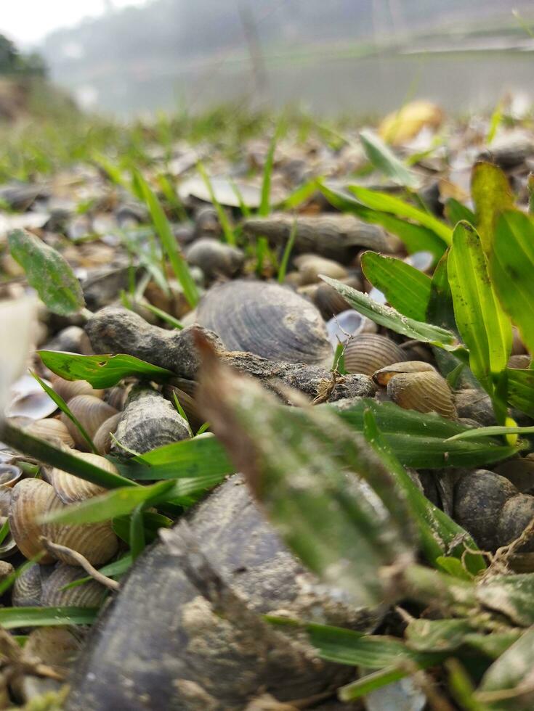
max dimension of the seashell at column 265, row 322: 4 centimetres.
